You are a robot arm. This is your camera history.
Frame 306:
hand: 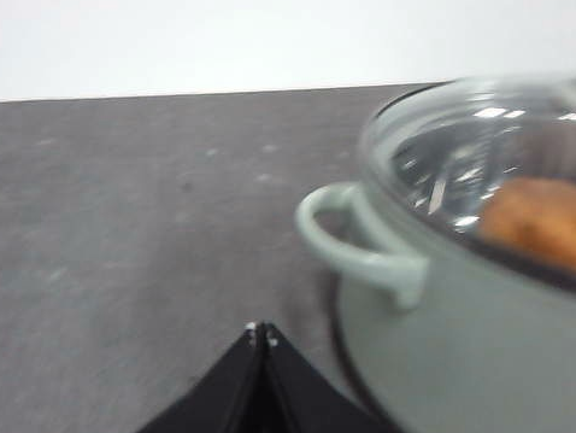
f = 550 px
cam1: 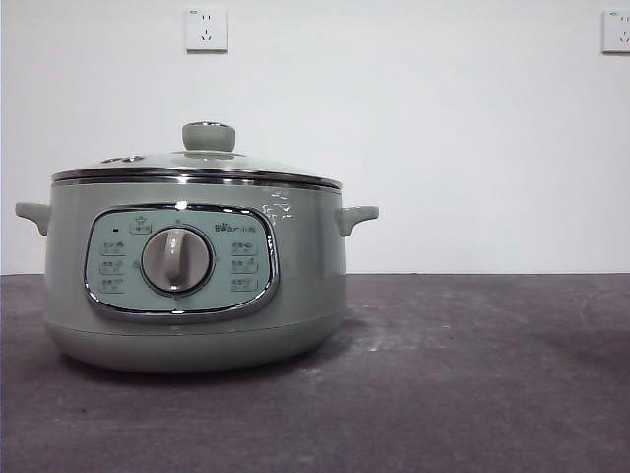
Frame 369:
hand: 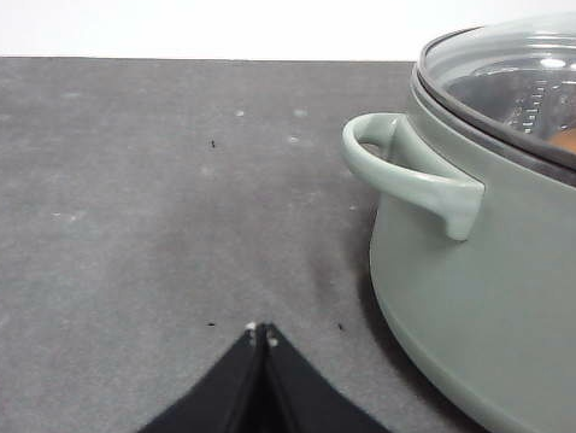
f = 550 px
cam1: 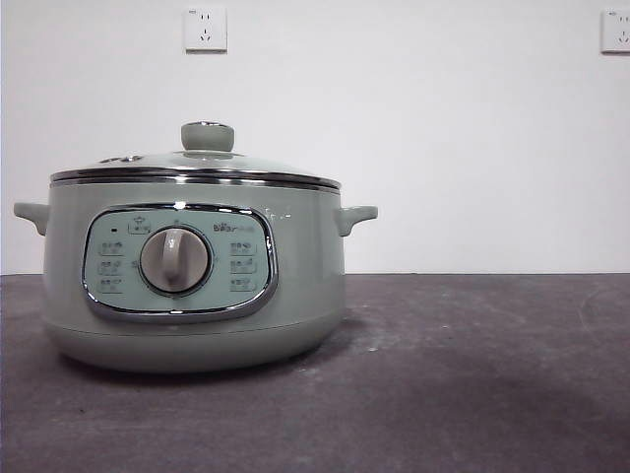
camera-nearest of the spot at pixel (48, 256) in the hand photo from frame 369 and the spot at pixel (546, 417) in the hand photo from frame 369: The spot at pixel (546, 417) in the hand photo from frame 369
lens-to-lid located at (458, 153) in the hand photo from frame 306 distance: 33.8 centimeters
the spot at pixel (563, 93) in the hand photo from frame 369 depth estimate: 33.0 centimeters
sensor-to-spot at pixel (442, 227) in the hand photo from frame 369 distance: 22.1 centimeters
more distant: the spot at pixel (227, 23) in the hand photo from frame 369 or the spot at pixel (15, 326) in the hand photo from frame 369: The spot at pixel (227, 23) in the hand photo from frame 369
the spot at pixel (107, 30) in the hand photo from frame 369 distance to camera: 71.0 centimeters
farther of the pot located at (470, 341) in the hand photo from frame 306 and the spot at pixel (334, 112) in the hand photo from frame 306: The spot at pixel (334, 112) in the hand photo from frame 306
